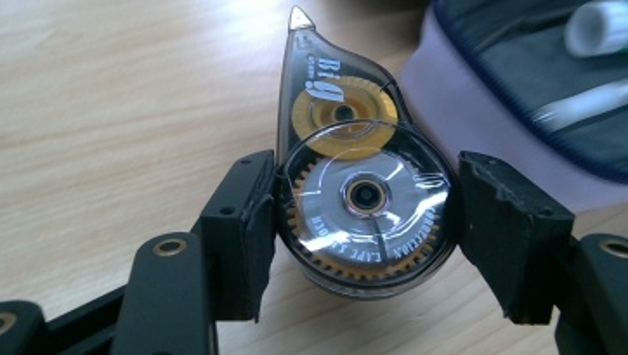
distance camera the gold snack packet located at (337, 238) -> I can't see the gold snack packet here.
